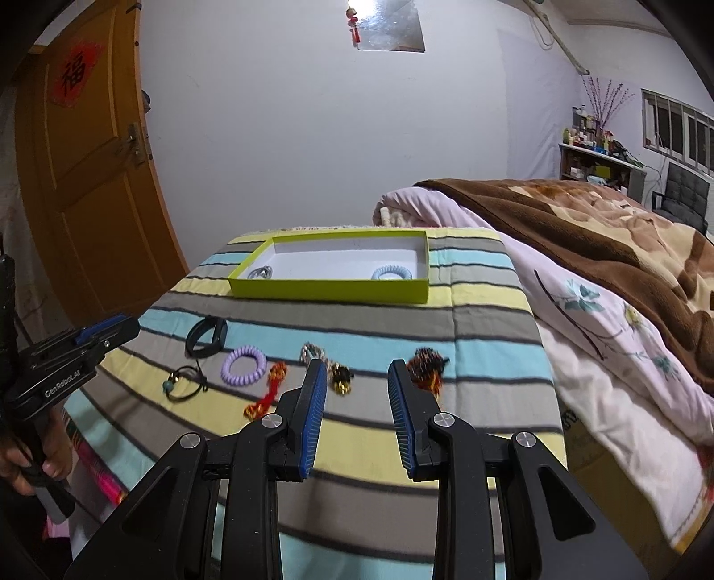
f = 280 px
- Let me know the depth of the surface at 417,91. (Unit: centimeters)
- I'd estimate 114.2 centimeters.
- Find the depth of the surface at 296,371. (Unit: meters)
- I'd estimate 0.259 meters.
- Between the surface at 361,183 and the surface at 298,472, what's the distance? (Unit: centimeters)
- Roughly 146.3 centimeters.
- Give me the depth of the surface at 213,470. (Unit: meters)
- I'd estimate 0.061 meters.
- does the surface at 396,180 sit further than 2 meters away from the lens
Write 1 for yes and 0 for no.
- 0
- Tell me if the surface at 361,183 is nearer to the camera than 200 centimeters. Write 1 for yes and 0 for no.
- 1
